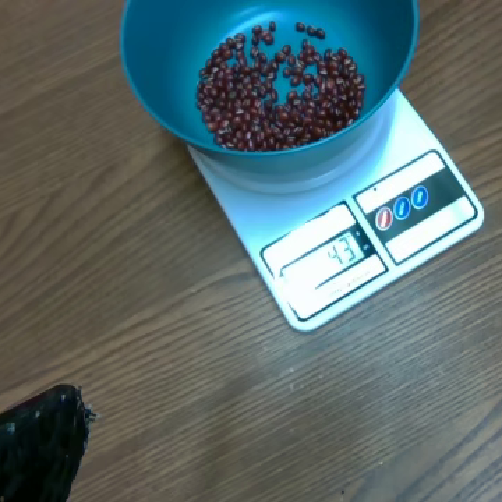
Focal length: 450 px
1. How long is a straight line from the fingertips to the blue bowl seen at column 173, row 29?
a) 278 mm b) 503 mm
a
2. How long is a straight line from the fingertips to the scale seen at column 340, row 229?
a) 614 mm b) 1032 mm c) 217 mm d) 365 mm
c
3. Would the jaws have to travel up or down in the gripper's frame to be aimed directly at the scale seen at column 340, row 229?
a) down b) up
a
